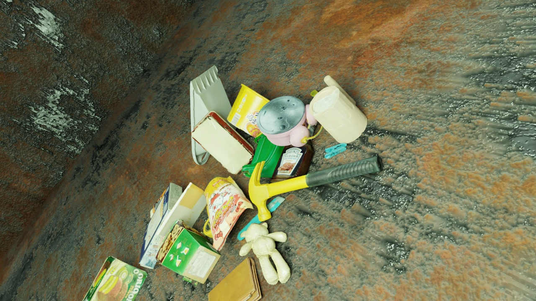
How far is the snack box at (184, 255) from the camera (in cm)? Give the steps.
Edge pixels: (165, 239), (213, 268)
Real span parallel to the image plane ≈ 13.6 cm
Span in the image = sqrt((213 - 165)^2 + (268 - 239)^2) = 56 px
Focal length ≈ 380 px
Distance from the camera = focal length * real span / span in the image = 380 * 13.6 / 56 = 92.3 cm
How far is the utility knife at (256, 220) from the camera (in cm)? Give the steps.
Edge pixels: (237, 238), (282, 197)
Real span parallel to the image plane ≈ 14.2 cm
Span in the image = sqrt((282 - 237)^2 + (238 - 197)^2) = 61 px
Distance from the camera = focal length * real span / span in the image = 380 * 14.2 / 61 = 88.5 cm
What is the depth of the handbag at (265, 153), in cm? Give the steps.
Edge pixels: (265, 136), (247, 177)
Real span parallel to the image plane ≈ 11.4 cm
Span in the image = sqrt((265 - 247)^2 + (177 - 136)^2) = 45 px
Distance from the camera = focal length * real span / span in the image = 380 * 11.4 / 45 = 96.3 cm
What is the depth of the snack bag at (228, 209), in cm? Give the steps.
Edge pixels: (219, 176), (219, 250)
Real span parallel to the image plane ≈ 18.0 cm
Span in the image = 250 - 176 = 74 px
Distance from the camera = focal length * real span / span in the image = 380 * 18.0 / 74 = 92.4 cm
